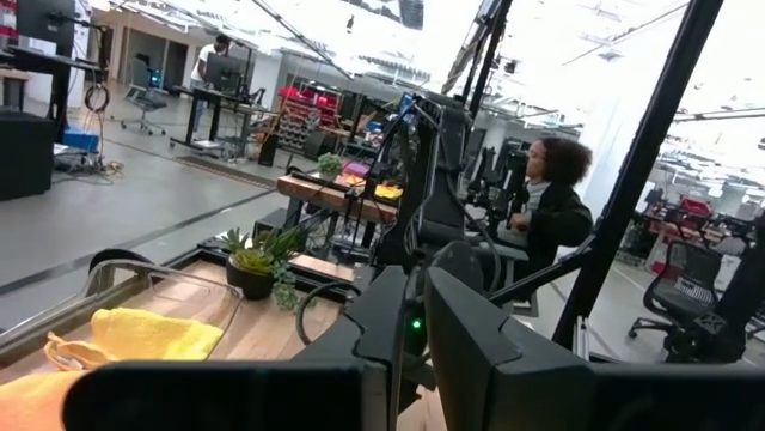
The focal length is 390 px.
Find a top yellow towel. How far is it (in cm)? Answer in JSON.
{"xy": [136, 334], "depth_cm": 43.5}
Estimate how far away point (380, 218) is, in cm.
172.6
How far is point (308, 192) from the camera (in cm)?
174.0
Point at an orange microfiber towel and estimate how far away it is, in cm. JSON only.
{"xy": [32, 395], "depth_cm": 31.9}
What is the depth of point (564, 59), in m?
4.552
